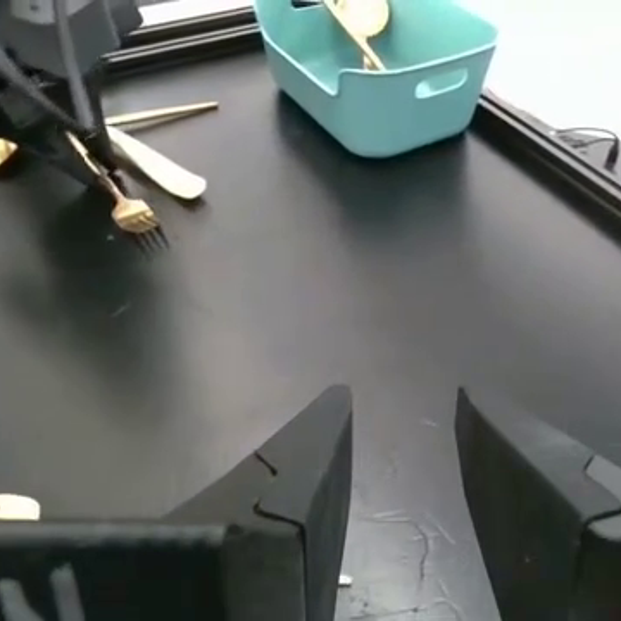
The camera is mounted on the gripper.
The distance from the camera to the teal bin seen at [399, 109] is 412 millimeters.
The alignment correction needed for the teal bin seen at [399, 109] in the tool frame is 22 millimeters to the right and 51 millimeters up.
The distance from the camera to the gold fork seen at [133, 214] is 388 millimeters.
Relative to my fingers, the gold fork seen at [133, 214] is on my left.
